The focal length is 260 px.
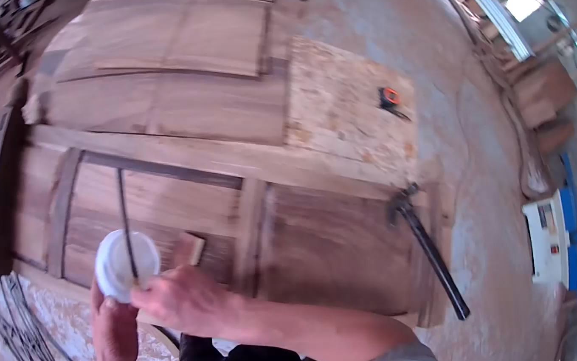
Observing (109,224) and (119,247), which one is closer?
(119,247)

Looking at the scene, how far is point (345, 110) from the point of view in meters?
0.703

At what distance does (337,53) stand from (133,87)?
608 millimetres

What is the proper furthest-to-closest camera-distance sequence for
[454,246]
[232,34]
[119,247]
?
[454,246], [232,34], [119,247]

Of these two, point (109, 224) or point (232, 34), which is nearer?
point (109, 224)

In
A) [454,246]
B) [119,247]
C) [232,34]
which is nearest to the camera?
[119,247]

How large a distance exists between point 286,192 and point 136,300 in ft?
1.234

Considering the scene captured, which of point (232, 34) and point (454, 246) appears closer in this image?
point (232, 34)

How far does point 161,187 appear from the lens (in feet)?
1.611

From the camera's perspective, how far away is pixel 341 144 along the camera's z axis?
0.674 meters

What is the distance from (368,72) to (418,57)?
5.631 feet

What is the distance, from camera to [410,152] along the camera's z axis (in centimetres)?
73.6

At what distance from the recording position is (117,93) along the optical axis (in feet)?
1.792

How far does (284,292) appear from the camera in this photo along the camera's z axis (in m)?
0.501

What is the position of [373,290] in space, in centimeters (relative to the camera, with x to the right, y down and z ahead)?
(19.5, 25.8, 54.7)

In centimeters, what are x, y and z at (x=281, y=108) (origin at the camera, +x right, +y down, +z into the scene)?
(-1.8, -17.9, 63.3)

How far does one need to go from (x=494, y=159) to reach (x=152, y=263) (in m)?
2.604

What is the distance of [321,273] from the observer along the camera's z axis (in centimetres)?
52.8

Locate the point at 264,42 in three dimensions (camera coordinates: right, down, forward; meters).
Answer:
(-0.069, -0.377, 0.646)

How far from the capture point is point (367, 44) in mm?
1762

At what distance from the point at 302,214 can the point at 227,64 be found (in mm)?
402

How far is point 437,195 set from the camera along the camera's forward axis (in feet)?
2.088

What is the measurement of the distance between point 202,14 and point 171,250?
0.624 meters
